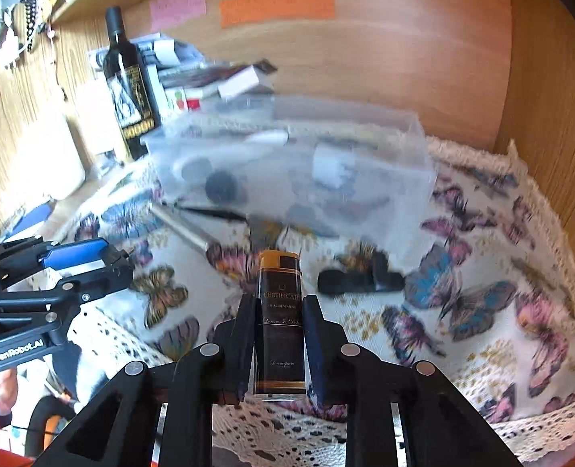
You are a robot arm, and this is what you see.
Q: What is the depth value of the dark lighter near x=279, y=326?
A: 105 millimeters.
Q: Find out if the point at x=277, y=137 is farther than 200 millimeters from the camera
Reply YES or NO.
A: YES.
Q: camera to the point at x=304, y=87 longer than camera to the point at x=442, y=178? Reply YES or NO.
A: YES.
Q: Is it more than 800 millimeters from the camera to the point at x=321, y=92? Reply YES or NO.
A: NO.
Q: Depth of the point at x=133, y=218 from the viewer?
A: 230 millimeters.
